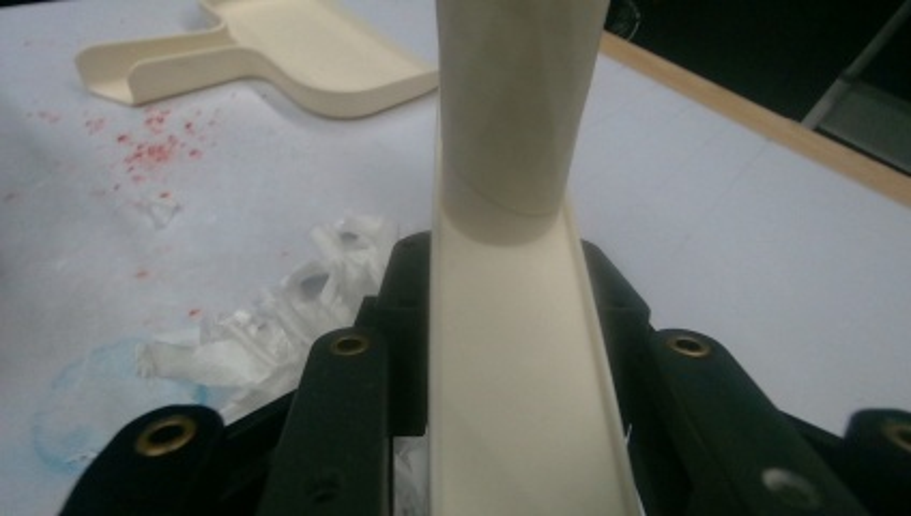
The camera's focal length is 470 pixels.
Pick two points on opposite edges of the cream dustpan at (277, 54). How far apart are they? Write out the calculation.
True size ≈ 18.2 cm
Edges: (107, 44), (426, 64)
Size in the image = √((426 − 107)² + (64 − 44)²) = 320 px
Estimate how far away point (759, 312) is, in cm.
21.8
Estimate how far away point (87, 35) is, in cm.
28.6
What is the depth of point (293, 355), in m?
0.166
